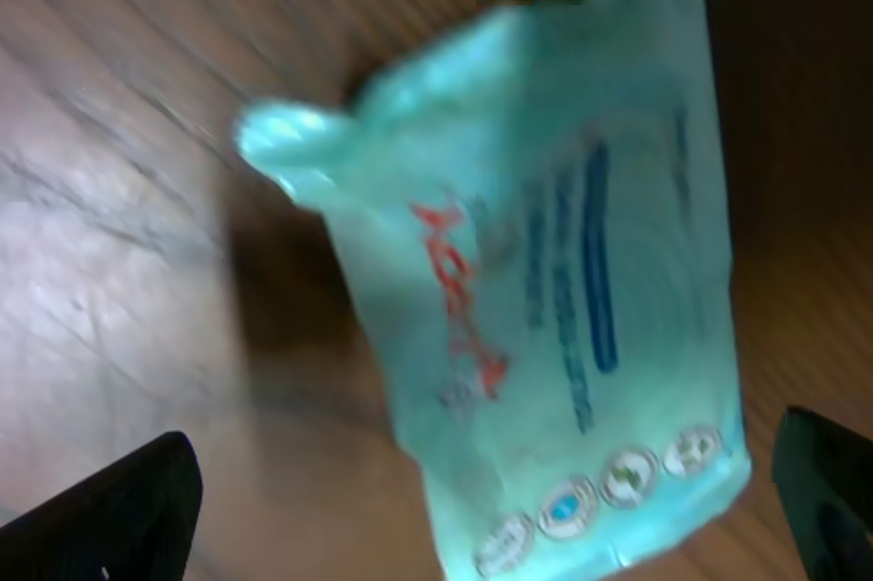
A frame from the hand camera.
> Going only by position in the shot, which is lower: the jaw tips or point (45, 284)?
The jaw tips are lower in the shot.
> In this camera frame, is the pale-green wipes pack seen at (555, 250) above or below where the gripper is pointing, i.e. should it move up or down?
It has to go up to point at the pale-green wipes pack seen at (555, 250).
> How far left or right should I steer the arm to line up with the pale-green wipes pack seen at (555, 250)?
Should be 1.5 centimeters right.
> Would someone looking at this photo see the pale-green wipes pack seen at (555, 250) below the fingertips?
No.
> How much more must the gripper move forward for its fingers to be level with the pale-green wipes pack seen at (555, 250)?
About 2.3 centimeters.
